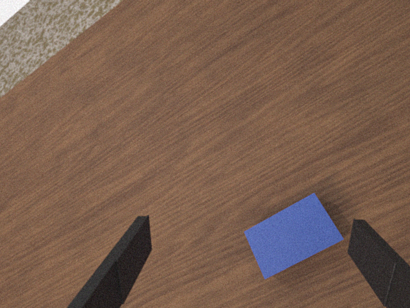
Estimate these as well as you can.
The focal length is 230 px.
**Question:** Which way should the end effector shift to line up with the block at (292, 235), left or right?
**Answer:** right

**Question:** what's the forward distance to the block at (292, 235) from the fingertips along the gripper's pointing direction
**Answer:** approx. 78mm

